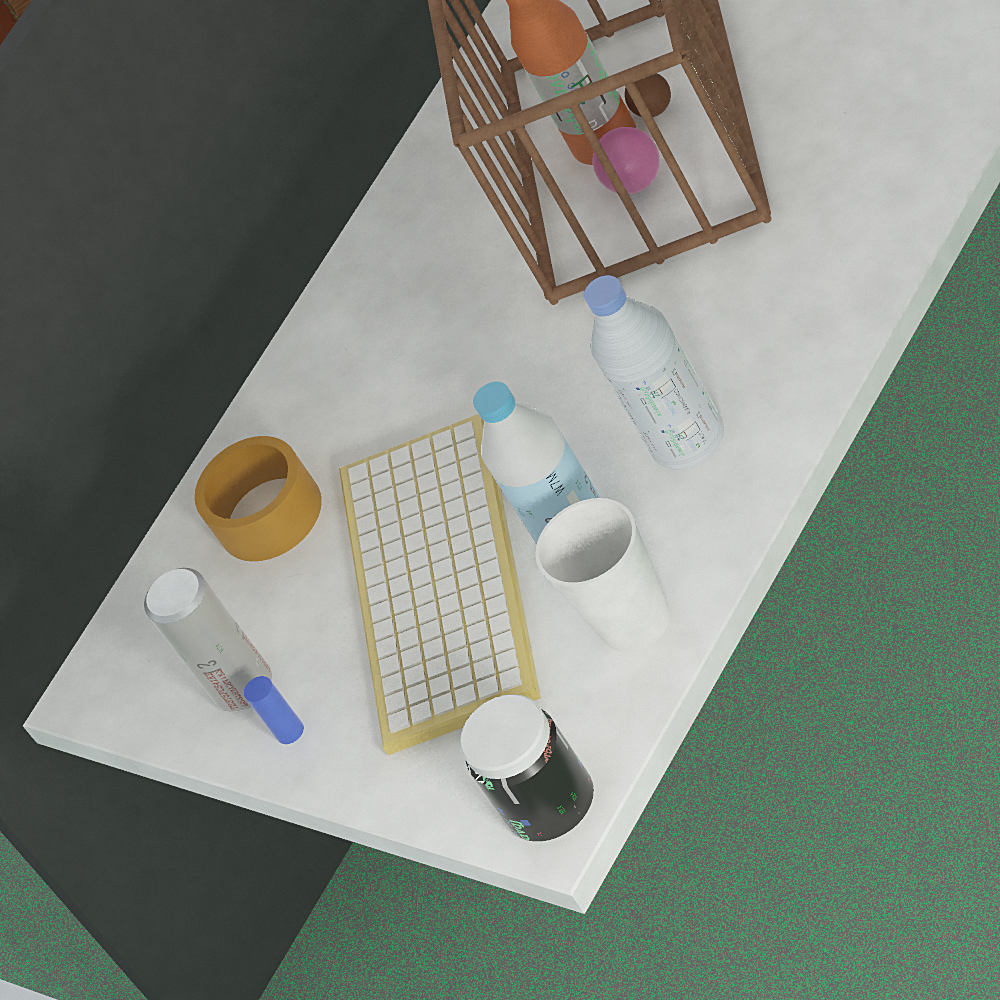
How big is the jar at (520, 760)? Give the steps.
Actual size: about 11.7 cm
Opposite edges: (483, 704), (568, 831)
Size in the image = sqrt((568 - 483)^2 + (831 - 704)^2) = 153 px
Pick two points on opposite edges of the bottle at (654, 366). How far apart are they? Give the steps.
Actual size: about 6.2 cm
Opposite edges: (614, 390), (683, 350)
Size in the image = sqrt((683 - 614)^2 + (390 - 350)^2) = 80 px
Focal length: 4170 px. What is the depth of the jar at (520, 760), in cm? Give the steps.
Depth = focal length * actual size / size in the image = 4170 * 11.7 / 153 = 318.9 cm
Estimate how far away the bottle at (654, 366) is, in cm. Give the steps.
Depth = focal length * actual size / size in the image = 4170 * 6.2 / 80 = 323.2 cm
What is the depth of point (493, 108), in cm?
365.7
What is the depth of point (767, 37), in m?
3.577
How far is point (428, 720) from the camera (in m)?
3.244
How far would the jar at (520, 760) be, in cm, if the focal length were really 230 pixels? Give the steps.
Depth = focal length * actual size / size in the image = 230 * 11.7 / 153 = 17.6 cm
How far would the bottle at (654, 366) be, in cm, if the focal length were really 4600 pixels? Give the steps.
Depth = focal length * actual size / size in the image = 4600 * 6.2 / 80 = 356.5 cm
